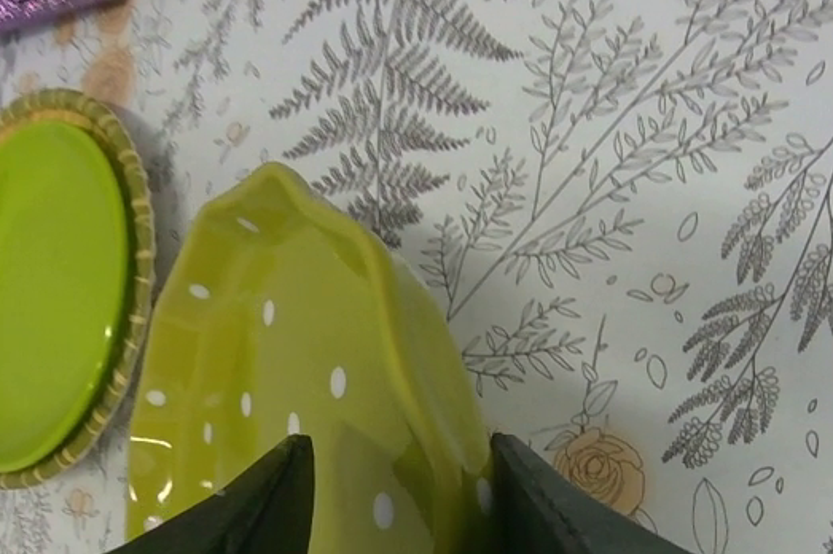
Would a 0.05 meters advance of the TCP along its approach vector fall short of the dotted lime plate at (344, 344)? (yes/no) No.
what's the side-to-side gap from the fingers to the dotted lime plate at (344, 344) Left 0.014 meters.
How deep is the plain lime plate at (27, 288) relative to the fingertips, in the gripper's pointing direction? 0.138 meters.
